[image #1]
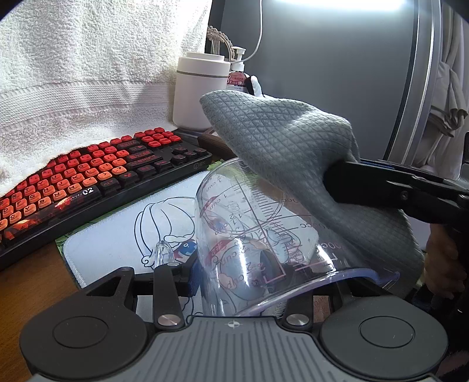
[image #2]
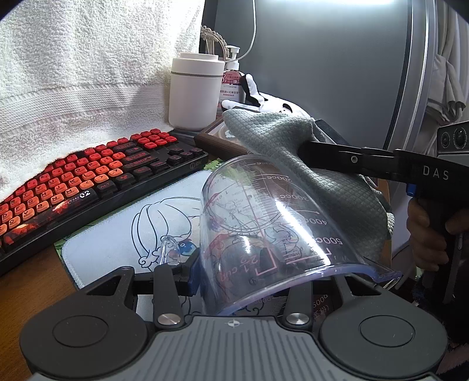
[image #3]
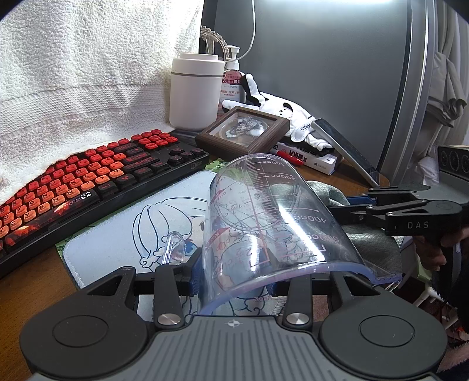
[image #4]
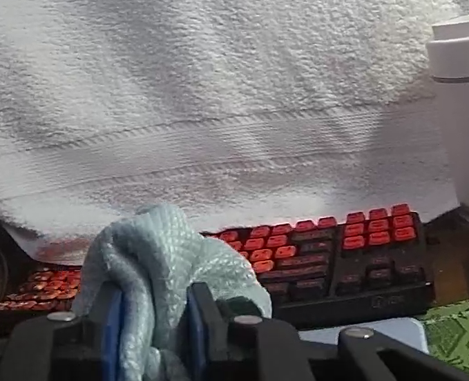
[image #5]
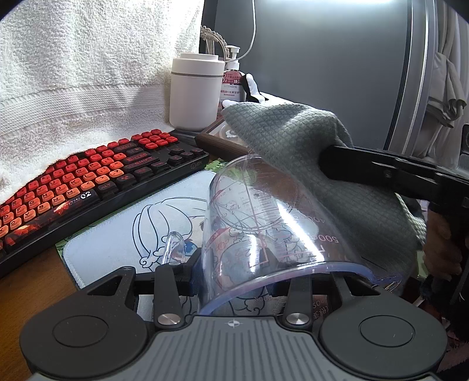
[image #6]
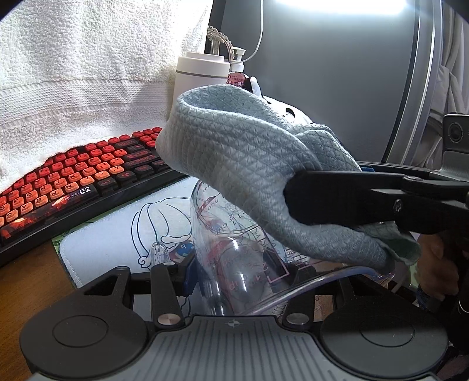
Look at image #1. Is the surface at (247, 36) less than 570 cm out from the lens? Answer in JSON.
{"result": true}

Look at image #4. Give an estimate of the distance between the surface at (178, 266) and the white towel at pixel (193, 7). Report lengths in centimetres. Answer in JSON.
{"result_cm": 32.6}

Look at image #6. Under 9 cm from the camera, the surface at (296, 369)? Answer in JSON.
{"result": true}

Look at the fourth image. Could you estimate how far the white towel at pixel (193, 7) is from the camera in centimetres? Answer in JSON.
{"result_cm": 40.5}

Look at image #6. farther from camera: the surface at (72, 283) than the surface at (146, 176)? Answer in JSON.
{"result": false}

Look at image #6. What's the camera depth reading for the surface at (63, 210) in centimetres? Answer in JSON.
{"result_cm": 15.6}

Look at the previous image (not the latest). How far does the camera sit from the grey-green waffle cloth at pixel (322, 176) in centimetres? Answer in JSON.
{"result_cm": 12.2}

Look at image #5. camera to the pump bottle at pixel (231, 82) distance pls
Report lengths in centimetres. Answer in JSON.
{"result_cm": 40.4}

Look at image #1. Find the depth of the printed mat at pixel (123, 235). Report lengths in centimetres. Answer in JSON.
{"result_cm": 17.5}

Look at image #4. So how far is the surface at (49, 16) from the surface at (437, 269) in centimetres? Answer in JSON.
{"result_cm": 37.4}

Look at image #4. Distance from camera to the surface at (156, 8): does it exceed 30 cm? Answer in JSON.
{"result": true}

